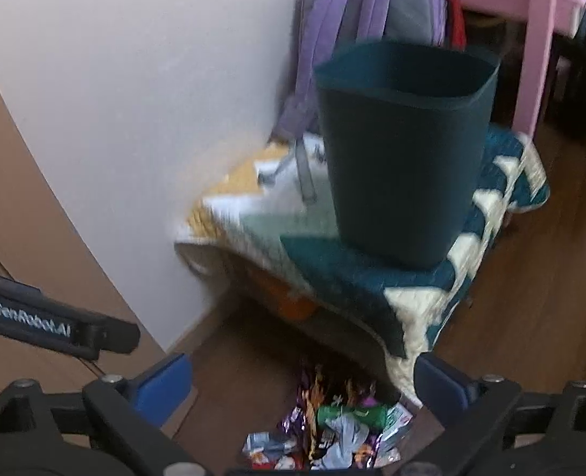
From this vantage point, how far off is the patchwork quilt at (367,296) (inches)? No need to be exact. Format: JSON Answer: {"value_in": 23}
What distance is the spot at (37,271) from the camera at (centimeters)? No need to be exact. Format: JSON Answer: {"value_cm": 46}
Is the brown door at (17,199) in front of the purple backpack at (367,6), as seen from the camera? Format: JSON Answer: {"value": true}
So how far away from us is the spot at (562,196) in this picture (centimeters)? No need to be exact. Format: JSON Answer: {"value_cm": 116}
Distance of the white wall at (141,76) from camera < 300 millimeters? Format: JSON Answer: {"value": false}
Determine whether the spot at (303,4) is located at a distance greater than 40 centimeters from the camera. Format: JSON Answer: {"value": true}
